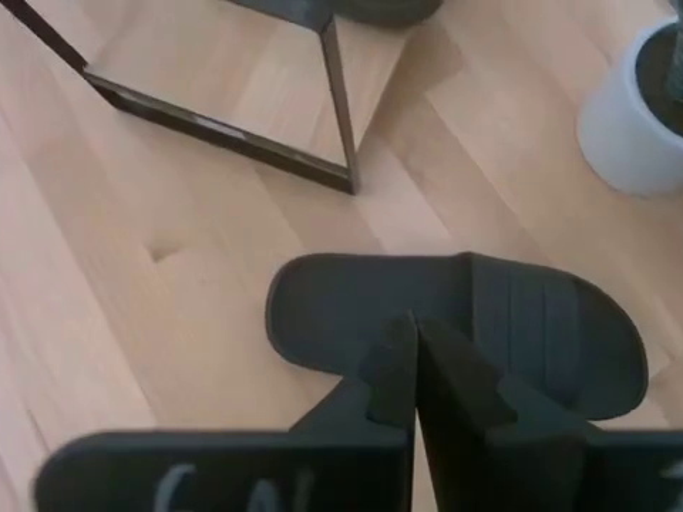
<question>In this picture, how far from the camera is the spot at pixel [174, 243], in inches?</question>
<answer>13.4 in.</answer>
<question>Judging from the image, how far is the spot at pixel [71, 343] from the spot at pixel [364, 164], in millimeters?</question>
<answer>240 mm.</answer>
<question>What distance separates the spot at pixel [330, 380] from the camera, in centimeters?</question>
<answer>30.7 cm.</answer>
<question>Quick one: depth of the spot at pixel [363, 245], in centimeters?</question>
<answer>32.6 cm.</answer>
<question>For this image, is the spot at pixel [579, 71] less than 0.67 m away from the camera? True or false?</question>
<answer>True.</answer>
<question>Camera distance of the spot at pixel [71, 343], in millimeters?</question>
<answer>332 mm.</answer>
